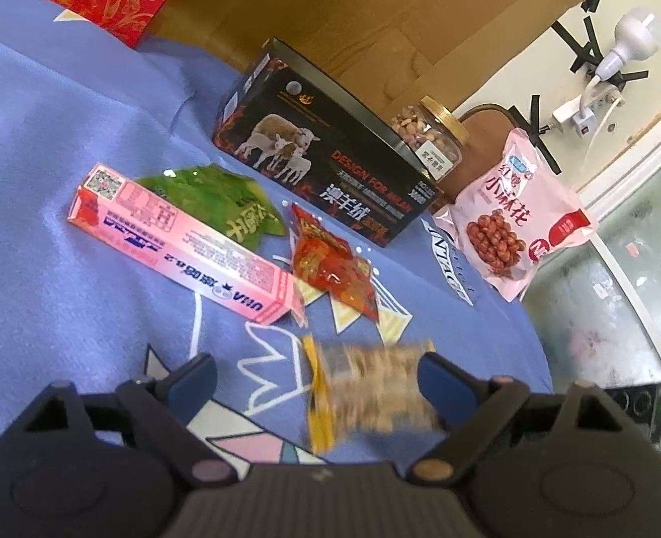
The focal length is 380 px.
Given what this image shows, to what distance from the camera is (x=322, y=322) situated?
0.231m

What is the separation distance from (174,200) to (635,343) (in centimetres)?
78.9

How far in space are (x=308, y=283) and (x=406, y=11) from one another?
39.7cm

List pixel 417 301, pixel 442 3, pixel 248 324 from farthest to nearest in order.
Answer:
pixel 442 3, pixel 417 301, pixel 248 324

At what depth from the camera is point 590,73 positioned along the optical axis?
47.8 centimetres

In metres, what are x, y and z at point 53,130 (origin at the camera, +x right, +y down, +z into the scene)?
(-0.149, -0.075, 0.151)

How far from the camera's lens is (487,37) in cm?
43.4

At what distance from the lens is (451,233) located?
633 millimetres

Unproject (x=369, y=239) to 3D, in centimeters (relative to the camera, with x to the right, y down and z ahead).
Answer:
(3.8, -2.9, 36.1)

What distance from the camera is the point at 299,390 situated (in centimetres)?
18.2

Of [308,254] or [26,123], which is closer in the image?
[26,123]

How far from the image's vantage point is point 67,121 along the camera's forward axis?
162mm

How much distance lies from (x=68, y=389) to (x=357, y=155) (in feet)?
0.868

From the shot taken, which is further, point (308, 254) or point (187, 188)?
point (308, 254)

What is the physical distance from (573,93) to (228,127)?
2.026 ft

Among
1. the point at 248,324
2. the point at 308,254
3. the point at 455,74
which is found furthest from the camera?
the point at 455,74

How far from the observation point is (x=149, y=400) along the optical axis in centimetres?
8.2

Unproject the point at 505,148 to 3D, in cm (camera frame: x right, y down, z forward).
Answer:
(29.6, -20.2, 56.2)

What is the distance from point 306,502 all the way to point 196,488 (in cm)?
2.0

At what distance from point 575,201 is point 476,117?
229mm

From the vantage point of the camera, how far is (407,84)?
19.28 inches

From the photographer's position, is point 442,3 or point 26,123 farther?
point 442,3

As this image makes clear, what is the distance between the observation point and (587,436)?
0.060m
